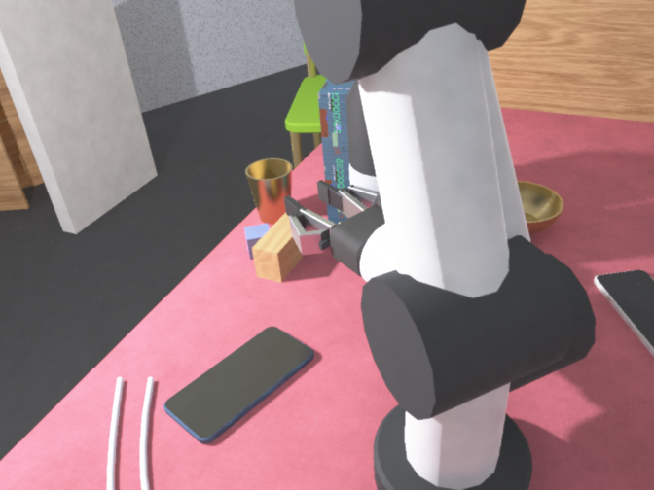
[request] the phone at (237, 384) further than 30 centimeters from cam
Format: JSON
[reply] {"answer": true}
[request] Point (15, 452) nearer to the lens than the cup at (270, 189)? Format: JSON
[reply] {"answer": true}
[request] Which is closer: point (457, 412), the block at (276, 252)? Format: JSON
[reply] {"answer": "point (457, 412)"}
